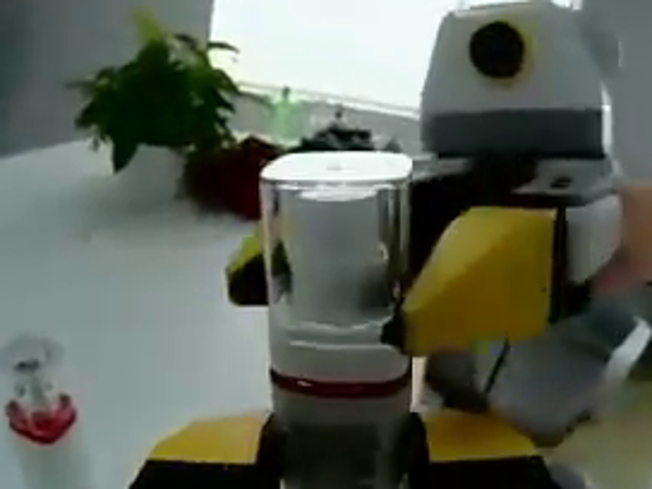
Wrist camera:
Estimate depth: the potted plant at pixel <154, 94>. Give it in centimetres. Answer in a sentence. -> The picture puts the potted plant at pixel <154, 94> at a depth of 92 centimetres.
How far is pixel <17, 190> from me, looking through this camera, in centimetres? Answer in a sentence. -> Pixel <17, 190> appears at a camera distance of 96 centimetres.
Is the separation between the foam bottle at pixel <339, 375> and the camera under 5 centimetres? Write 1 for yes and 0 for no. -> 0
Distance between the pump bottle at pixel <49, 437> and the potted plant at pixel <154, 94> please
Give it in centimetres. Answer in a sentence. -> Going straight from the pump bottle at pixel <49, 437> to the potted plant at pixel <154, 94> covers 80 centimetres.
What's the z-distance of the pump bottle at pixel <49, 437> from the camera, in centimetres? Answer in a sentence. -> The pump bottle at pixel <49, 437> appears at a camera distance of 24 centimetres.
